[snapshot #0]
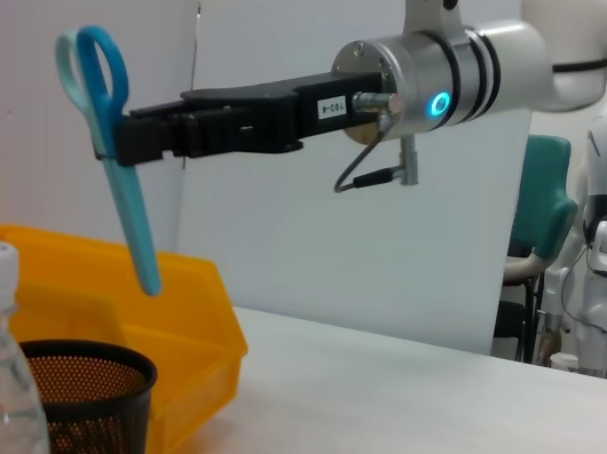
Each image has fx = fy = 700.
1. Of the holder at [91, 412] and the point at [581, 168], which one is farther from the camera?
The point at [581, 168].
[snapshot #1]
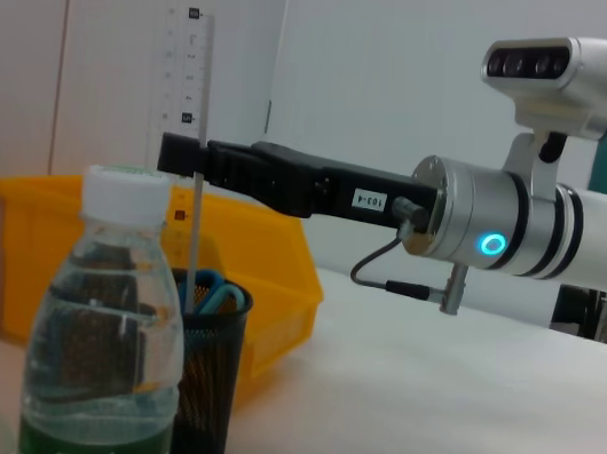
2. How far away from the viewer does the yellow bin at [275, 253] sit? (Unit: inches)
Roughly 22.2 in.
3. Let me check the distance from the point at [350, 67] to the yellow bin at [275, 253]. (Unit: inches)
Roughly 15.5 in.
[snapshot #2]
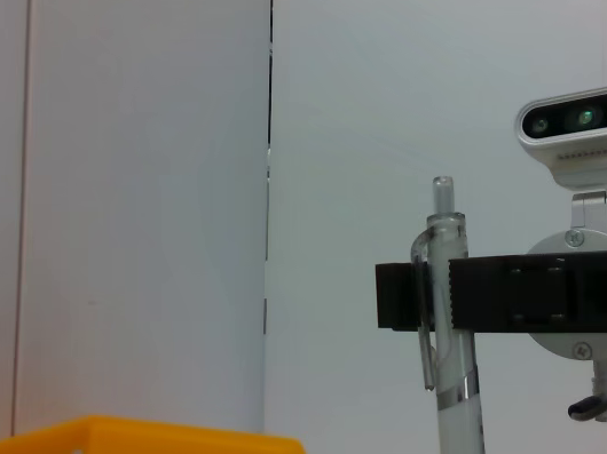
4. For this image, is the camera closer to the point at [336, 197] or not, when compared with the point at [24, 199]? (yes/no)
No.
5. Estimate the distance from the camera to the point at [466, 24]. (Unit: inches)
Roughly 31.8 in.
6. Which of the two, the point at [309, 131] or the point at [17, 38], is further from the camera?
The point at [309, 131].
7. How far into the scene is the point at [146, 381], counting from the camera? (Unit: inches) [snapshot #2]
Roughly 24.9 in.
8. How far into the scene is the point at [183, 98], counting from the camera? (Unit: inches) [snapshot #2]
Roughly 27.4 in.
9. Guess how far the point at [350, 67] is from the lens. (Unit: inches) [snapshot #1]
Roughly 34.6 in.
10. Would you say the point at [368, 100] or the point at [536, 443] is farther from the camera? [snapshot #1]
The point at [368, 100].
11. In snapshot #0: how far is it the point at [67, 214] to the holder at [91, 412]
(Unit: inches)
Roughly 15.5 in.
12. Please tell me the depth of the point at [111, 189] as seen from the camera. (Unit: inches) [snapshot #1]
Roughly 9.8 in.
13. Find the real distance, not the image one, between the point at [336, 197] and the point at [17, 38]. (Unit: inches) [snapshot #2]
Roughly 17.1 in.
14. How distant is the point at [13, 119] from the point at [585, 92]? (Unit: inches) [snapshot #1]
Roughly 15.1 in.
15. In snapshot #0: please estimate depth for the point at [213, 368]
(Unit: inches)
Roughly 18.4 in.
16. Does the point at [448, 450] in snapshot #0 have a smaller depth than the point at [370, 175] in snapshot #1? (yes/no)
No.
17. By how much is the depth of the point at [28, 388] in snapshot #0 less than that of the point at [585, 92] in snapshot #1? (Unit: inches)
5.9 in.
